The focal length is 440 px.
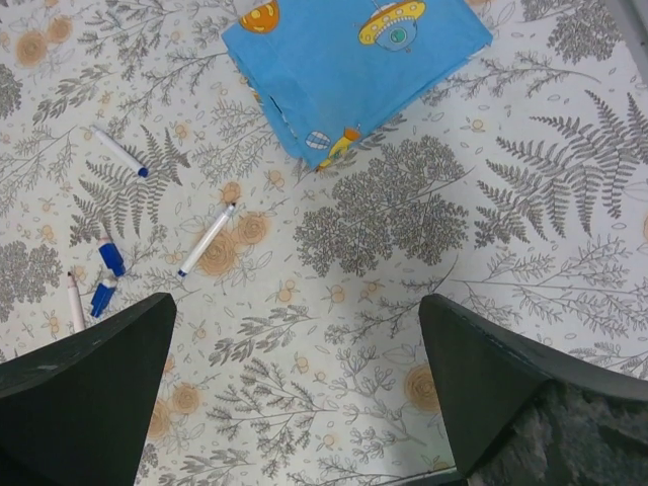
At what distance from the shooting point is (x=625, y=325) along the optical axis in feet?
1.096

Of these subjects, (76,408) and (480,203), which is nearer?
(76,408)

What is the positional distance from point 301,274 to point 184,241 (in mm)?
118

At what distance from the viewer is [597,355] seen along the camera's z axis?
0.337 metres

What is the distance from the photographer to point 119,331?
0.103 m

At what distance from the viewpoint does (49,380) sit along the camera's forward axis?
7.4 centimetres

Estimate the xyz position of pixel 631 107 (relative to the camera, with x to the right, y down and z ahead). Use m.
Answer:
(0.229, -0.101, 0.339)

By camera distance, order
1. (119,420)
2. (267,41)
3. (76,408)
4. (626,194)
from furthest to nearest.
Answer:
1. (267,41)
2. (626,194)
3. (119,420)
4. (76,408)

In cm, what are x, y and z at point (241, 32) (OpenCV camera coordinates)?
(-7.2, -18.1, 37.5)

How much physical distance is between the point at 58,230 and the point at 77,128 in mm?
108

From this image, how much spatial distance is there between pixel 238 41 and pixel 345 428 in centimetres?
34.5

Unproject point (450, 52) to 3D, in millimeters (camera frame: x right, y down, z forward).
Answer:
(100, -152, 355)

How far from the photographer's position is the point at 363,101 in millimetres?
364

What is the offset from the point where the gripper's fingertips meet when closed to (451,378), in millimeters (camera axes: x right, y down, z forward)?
(45, 17, -26)

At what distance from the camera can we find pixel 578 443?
0.221ft

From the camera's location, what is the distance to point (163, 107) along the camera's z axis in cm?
41.9

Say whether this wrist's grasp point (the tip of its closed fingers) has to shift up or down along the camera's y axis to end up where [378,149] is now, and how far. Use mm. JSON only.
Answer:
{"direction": "up", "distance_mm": 99}

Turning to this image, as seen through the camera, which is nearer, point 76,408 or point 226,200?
point 76,408

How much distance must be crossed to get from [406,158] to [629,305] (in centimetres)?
19.9

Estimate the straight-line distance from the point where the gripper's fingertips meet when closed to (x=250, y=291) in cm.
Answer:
25.2

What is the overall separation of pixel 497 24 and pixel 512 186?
0.132 metres

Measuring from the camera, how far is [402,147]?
1.220 ft

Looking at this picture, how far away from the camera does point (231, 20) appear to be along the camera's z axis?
40.9cm

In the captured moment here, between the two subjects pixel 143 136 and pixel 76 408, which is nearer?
pixel 76 408

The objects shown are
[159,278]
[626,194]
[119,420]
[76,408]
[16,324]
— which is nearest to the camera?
[76,408]

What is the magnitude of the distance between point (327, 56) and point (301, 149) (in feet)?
0.263

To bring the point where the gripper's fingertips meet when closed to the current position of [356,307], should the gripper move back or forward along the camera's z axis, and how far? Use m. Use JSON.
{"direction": "forward", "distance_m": 0.225}
